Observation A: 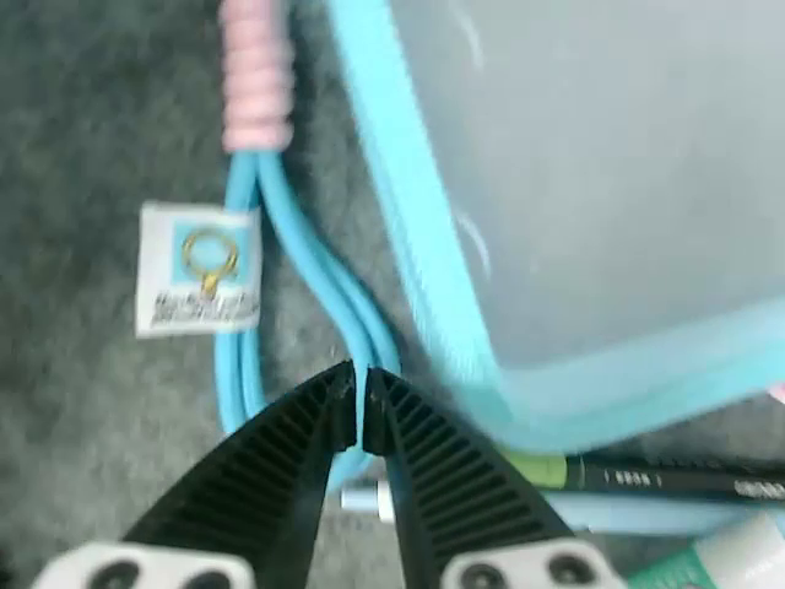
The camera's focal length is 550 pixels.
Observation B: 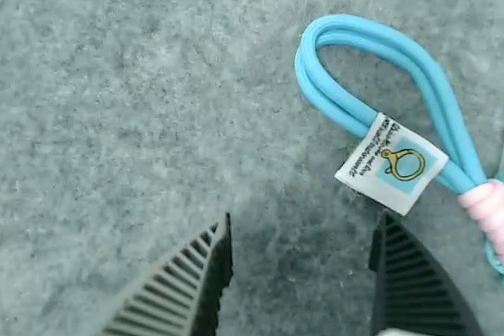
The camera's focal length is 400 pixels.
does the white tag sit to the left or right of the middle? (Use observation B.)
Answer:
right
